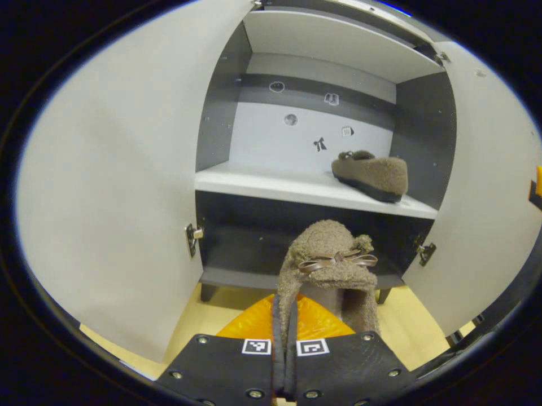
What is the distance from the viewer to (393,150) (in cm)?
47.4

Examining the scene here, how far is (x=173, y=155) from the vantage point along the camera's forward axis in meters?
0.183

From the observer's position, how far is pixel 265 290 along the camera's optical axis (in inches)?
12.25

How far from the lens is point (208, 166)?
0.368 m

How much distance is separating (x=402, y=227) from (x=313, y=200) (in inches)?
12.91

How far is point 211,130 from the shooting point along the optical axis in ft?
1.081

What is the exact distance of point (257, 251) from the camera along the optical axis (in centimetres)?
42.4

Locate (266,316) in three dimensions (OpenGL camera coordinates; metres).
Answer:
(-0.004, -0.084, -0.096)

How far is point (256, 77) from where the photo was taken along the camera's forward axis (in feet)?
1.340

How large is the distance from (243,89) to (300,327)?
582 millimetres

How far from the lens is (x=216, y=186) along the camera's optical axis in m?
0.264

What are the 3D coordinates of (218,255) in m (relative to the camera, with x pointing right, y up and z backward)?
(-0.124, -0.137, -0.392)

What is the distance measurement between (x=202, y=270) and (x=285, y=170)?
13.93 inches

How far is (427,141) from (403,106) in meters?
0.191

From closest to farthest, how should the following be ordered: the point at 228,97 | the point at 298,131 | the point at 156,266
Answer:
the point at 156,266 < the point at 228,97 < the point at 298,131

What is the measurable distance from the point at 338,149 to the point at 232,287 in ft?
1.665

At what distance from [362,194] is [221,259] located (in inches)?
13.20

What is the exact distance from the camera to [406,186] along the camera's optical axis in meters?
0.242

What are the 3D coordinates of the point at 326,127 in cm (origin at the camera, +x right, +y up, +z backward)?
(16.1, 25.7, -47.6)

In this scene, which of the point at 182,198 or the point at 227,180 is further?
the point at 227,180

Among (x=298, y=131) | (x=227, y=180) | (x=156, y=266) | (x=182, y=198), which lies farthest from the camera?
(x=298, y=131)

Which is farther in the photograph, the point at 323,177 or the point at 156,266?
the point at 323,177

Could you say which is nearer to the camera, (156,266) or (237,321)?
(237,321)
